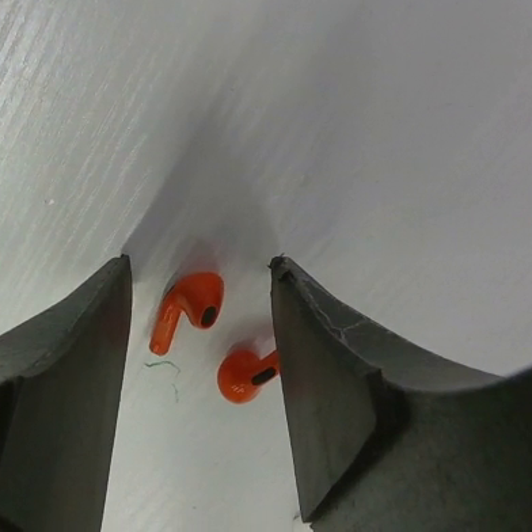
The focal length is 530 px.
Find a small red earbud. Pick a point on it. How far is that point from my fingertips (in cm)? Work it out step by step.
Where the fingertips would meet: pixel (201, 268), depth: about 14.9 cm
Small red earbud: pixel (197, 295), depth: about 15.3 cm
Ahead = object depth - fingertip depth = 15.3 - 14.9 = 0.4 cm
Right of the fingertips: about -0.1 cm
Down from the fingertips: about 0.8 cm
Total distance = sqrt(ahead^2 + right^2 + down^2) = sqrt(0.4^2 + (-0.1)^2 + 0.8^2) = 0.9 cm
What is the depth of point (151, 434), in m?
0.17
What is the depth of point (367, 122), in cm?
14.1
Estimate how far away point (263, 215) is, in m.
0.15
